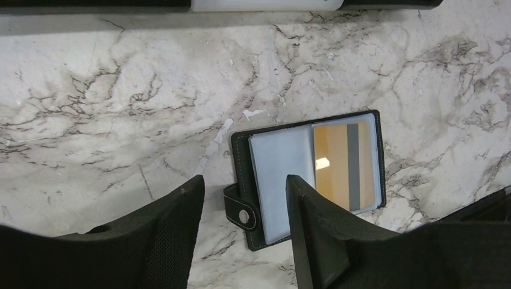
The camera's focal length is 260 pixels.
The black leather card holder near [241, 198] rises 47 mm from the tabletop.
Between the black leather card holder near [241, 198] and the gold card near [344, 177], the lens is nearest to the black leather card holder.
